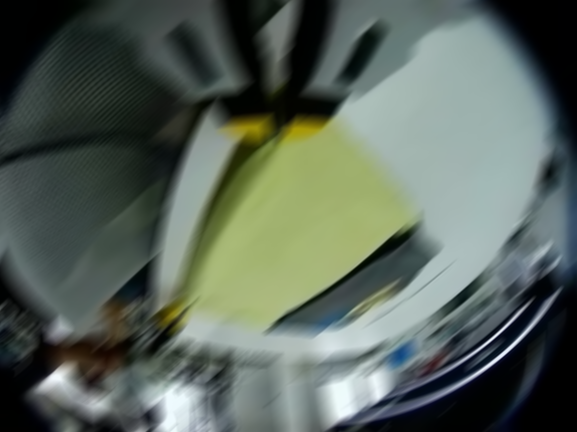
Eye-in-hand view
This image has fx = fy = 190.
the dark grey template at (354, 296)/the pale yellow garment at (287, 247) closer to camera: pale yellow garment
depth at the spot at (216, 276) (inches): 10
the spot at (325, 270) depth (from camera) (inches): 10
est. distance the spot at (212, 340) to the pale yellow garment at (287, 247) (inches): 18
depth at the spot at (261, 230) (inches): 8
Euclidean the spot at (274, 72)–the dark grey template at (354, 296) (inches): 14
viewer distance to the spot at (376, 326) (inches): 21
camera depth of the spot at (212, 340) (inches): 18
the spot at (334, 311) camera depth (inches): 14
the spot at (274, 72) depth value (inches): 4
